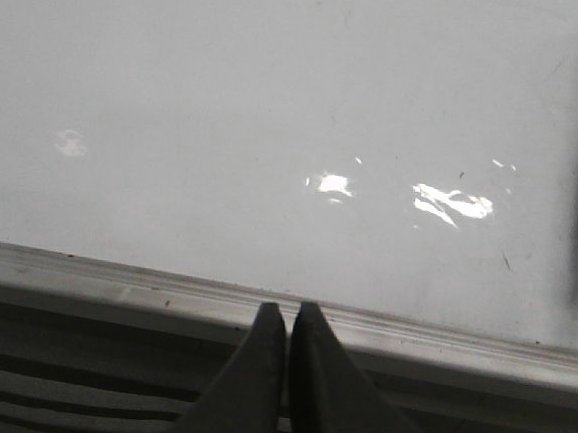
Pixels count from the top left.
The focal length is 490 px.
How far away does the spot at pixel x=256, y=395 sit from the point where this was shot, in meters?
About 0.076m.
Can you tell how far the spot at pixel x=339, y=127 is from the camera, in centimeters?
About 22.4cm.
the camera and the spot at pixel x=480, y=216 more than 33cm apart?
No.
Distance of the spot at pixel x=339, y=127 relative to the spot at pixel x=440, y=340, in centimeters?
About 11.0cm.
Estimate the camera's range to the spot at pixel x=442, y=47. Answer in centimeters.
About 21.9cm.
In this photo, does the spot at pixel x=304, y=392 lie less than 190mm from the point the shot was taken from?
Yes.
